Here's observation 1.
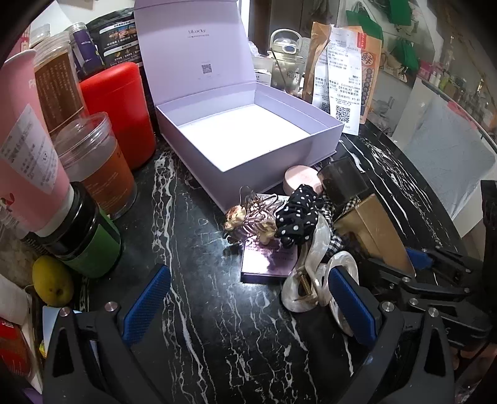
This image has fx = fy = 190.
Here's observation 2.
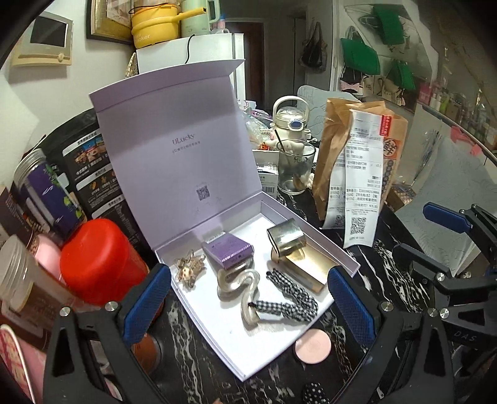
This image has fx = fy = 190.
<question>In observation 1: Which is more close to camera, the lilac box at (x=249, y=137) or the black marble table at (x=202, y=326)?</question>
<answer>The black marble table.</answer>
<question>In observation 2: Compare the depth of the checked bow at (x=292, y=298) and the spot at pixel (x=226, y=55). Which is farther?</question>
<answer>The spot at pixel (x=226, y=55).</answer>
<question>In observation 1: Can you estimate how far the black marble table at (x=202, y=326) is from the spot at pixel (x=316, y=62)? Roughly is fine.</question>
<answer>Roughly 449 mm.</answer>
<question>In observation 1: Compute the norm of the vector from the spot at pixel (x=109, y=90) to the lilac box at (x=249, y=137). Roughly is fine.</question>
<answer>Roughly 222 mm.</answer>
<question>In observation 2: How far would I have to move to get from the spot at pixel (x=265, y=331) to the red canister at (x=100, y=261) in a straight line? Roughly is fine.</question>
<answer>Roughly 223 mm.</answer>
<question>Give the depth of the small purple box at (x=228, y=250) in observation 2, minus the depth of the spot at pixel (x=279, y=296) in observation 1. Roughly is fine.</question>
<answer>113 mm.</answer>
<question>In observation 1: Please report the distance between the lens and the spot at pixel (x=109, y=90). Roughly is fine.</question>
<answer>Roughly 141 mm.</answer>
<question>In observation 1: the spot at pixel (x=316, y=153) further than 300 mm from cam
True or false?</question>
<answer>False.</answer>
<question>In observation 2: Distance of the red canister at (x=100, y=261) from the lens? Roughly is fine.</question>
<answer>Roughly 142 mm.</answer>
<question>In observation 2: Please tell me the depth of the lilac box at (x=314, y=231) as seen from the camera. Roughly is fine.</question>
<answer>Roughly 291 mm.</answer>
